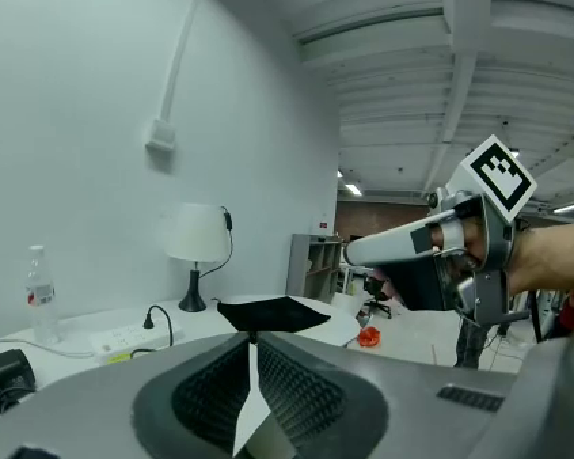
Which one is more distant from the lens: the point at (377, 351) or the point at (111, 105)?
=> The point at (377, 351).
Which one is more distant from the lens: the point at (403, 336) or the point at (269, 132)?
=> The point at (403, 336).
Which one is more distant from the lens: the point at (387, 334) or the point at (356, 274)?
=> The point at (356, 274).
the depth at the point at (178, 253)? No need to be exact.
=> Approximately 2 feet.
Distance of the point at (403, 336) relative to the point at (356, 274)? No need to be exact.
=> Approximately 6 feet.
